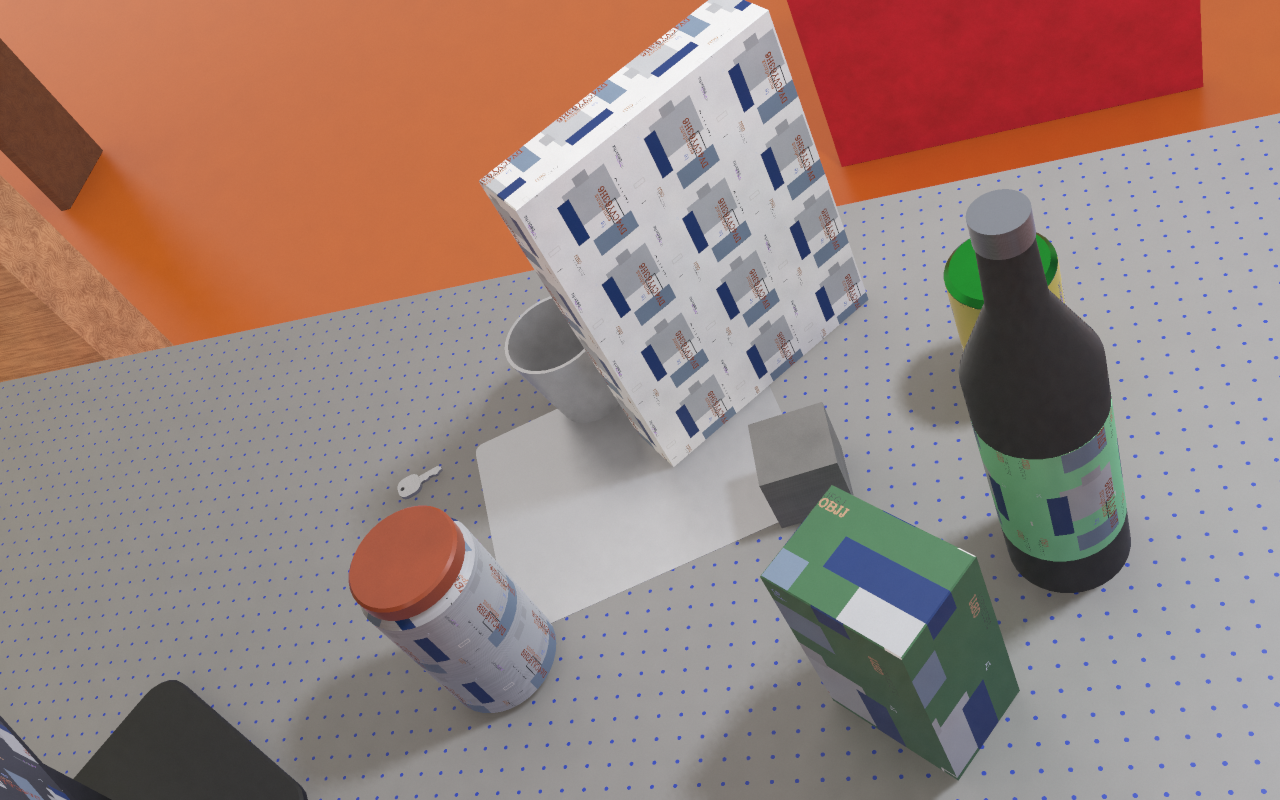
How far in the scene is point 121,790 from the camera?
3.058 feet

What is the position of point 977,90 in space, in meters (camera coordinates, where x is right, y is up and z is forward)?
(0.635, 0.583, 2.248)

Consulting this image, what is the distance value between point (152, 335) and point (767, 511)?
1.654 meters

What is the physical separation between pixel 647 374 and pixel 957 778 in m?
0.344

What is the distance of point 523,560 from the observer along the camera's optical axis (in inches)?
36.84

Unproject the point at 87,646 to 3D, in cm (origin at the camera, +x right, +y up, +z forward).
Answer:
(-49.2, -21.9, 106.2)

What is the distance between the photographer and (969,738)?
2.283 feet

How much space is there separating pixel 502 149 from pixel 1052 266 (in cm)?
230.0

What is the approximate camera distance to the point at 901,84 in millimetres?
2254

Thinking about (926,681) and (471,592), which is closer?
(926,681)

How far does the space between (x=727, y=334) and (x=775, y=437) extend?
0.314 ft

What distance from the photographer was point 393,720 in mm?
889

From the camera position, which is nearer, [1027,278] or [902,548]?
[1027,278]

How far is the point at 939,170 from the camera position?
2.320 metres

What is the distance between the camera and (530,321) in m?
0.991

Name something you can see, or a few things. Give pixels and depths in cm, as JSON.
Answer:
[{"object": "block", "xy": [797, 461], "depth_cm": 82.5}, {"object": "box", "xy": [686, 225], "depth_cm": 81.8}]

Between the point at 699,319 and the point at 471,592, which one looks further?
the point at 699,319

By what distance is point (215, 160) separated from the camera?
3.453 metres
